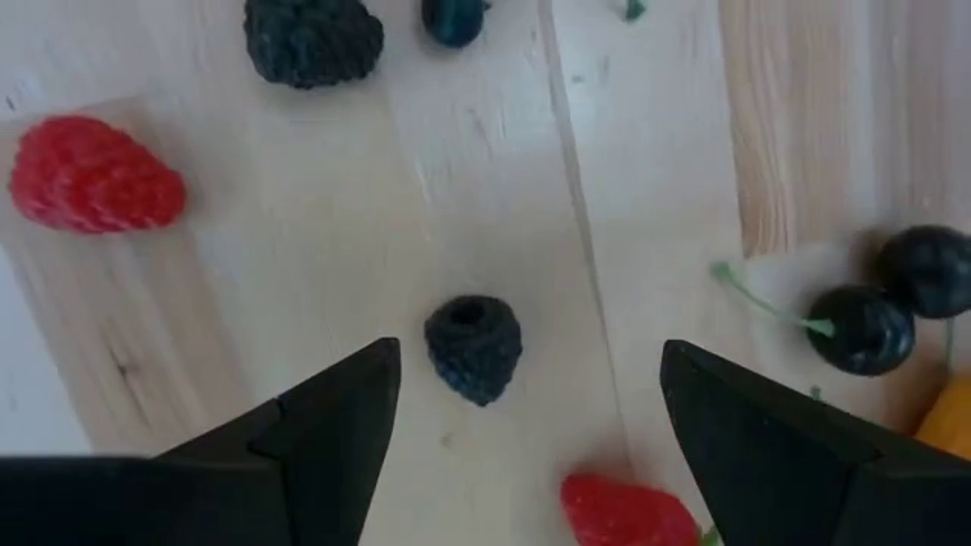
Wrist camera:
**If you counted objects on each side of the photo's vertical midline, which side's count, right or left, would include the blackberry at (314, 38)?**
left

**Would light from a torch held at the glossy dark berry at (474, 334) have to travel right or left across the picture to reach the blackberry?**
left

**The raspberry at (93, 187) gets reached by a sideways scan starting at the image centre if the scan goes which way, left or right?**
left

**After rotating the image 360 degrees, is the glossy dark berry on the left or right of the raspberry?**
right

